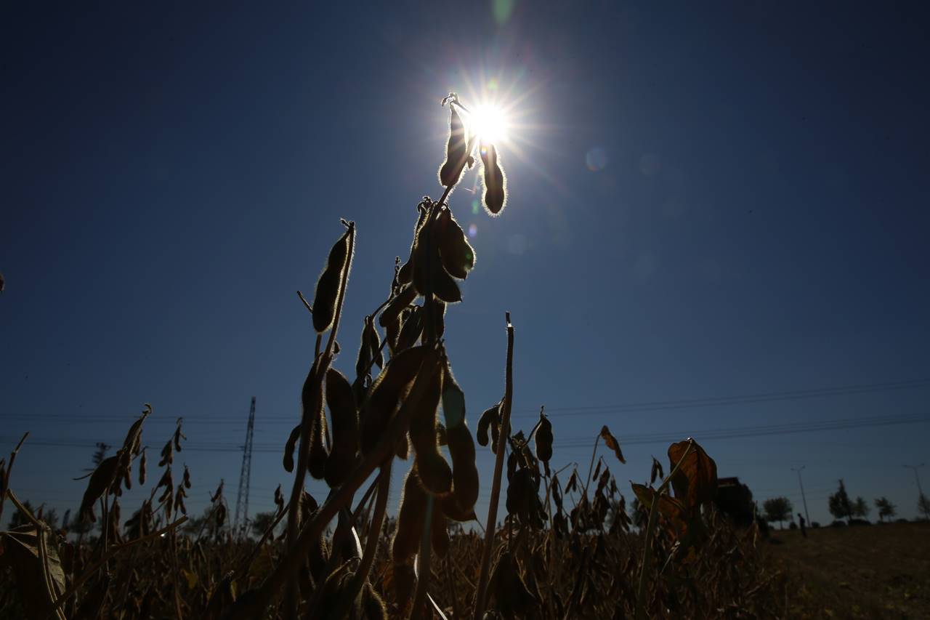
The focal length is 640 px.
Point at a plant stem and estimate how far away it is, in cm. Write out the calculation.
Location: (312, 420)
Endpoints: (285, 616), (352, 222)
Size in the image = sqrt((352 - 285)^2 + (616 - 222)^2) = 400 px
True size: about 17.3 cm
Depth = focal length * true size / size in the image = 640 * 17.3 / 400 = 27.7 cm
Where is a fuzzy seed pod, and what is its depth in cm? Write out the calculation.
Location: (428, 440)
Endpoints: (434, 373), (434, 494)
Size in the image = 494 - 373 = 121 px
True size: about 4.6 cm
Depth = focal length * true size / size in the image = 640 * 4.6 / 121 = 24.3 cm
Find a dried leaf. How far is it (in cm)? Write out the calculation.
Location: (693, 474)
Endpoints: (683, 441), (702, 503)
Size in the image = sqrt((702 - 683)^2 + (503 - 441)^2) = 65 px
True size: about 5.0 cm
Depth = focal length * true size / size in the image = 640 * 5.0 / 65 = 49.2 cm
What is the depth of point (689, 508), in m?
0.50
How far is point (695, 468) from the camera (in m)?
0.50
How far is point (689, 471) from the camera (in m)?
0.50
